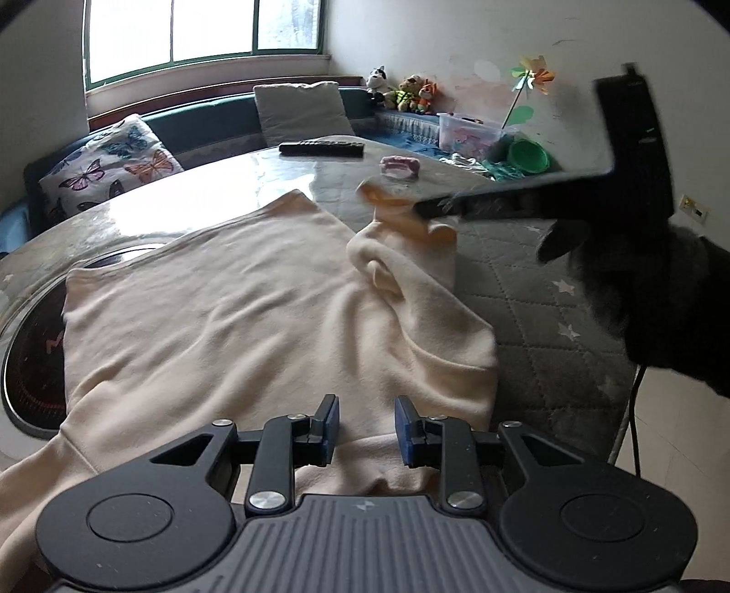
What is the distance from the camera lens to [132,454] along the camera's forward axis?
0.445 feet

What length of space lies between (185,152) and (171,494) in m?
1.916

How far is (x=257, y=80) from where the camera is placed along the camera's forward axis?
6.371 feet

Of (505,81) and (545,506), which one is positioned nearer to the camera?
(545,506)

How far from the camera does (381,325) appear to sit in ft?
0.744

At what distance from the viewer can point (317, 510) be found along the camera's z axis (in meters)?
0.060

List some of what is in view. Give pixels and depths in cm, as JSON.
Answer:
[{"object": "black remote control", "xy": [322, 148], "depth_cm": 57.8}]

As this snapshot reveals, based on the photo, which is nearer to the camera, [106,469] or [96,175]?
[106,469]

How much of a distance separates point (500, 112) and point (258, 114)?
1.434 meters

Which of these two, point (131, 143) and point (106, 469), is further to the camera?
point (131, 143)

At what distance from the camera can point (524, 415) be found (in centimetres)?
18.6

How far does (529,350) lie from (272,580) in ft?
0.752

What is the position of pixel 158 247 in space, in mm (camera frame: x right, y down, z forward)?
(-222, -77, 309)

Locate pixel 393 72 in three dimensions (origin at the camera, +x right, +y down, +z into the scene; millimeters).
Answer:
(196, -1831, 2030)

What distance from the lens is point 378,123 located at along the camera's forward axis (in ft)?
6.991

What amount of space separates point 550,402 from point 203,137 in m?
1.943

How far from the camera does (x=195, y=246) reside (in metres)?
0.303

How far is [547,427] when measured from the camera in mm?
178
